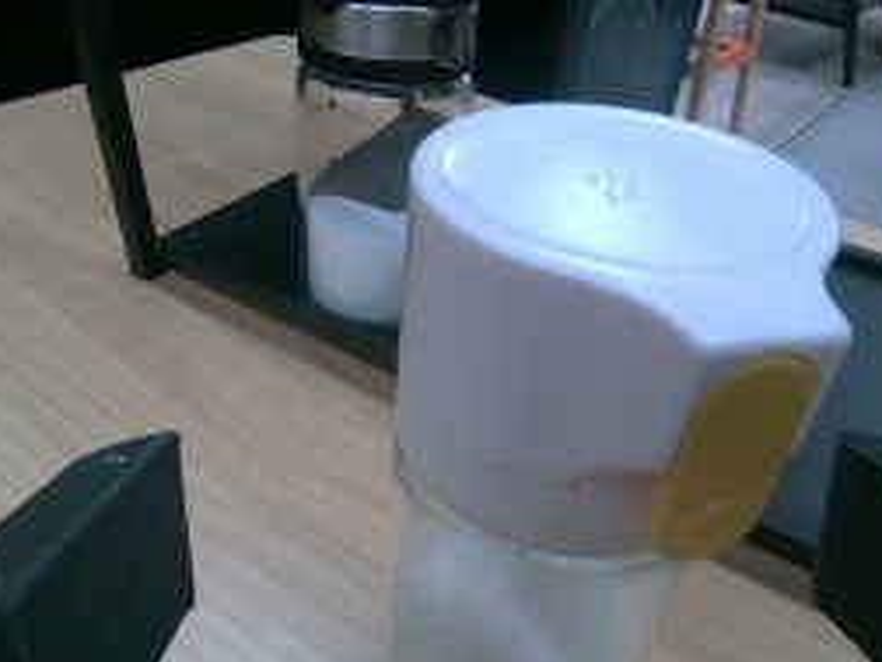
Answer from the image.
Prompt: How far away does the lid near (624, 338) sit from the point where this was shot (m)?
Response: Approx. 0.085 m

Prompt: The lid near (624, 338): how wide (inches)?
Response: Approx. 2.2 in

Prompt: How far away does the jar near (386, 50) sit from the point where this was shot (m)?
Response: Approx. 0.216 m

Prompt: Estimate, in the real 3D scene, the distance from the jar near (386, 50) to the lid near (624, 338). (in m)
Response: Approx. 0.166 m

